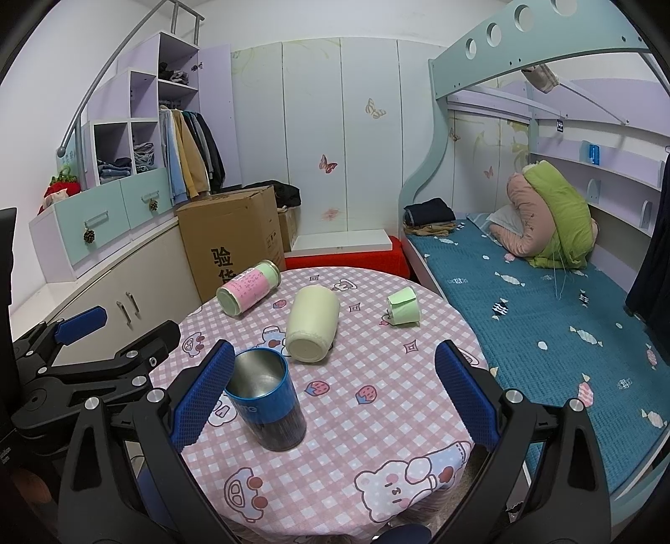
Horizontal move in the image needed to bring the blue cover located at (545, 310) to the blue metal cup located at (266, 400): left.
Toward the blue metal cup located at (266, 400), the pink-labelled green cup located at (247, 291) must move in the image in this vertical direction: down.
Carrying the blue cover located at (545, 310) to the cream cup located at (312, 322) means a horizontal move to the left in the frame.
The horizontal direction the pink-labelled green cup located at (247, 291) must move in the image to reach the blue cover located at (545, 310) is right.
With respect to the pink-labelled green cup located at (247, 291), the small green cup located at (404, 310) is positioned to the right in the frame.
In terms of distance from the viewer, the blue cover located at (545, 310) is, compared with the cream cup located at (312, 322), farther.
